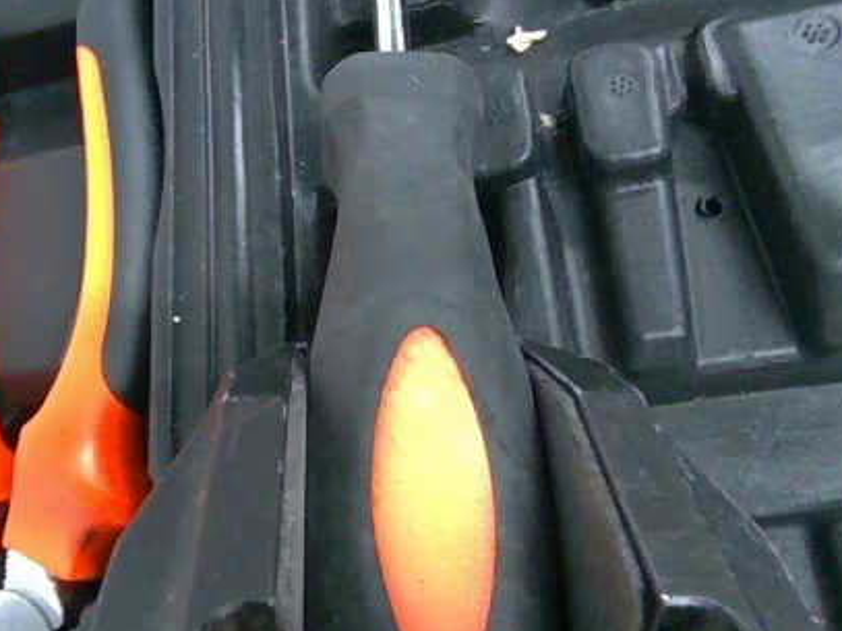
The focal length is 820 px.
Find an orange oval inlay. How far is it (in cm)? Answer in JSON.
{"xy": [425, 514], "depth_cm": 6.9}
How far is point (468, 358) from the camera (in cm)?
7.7
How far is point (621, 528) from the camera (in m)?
0.063
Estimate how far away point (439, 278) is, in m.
0.083
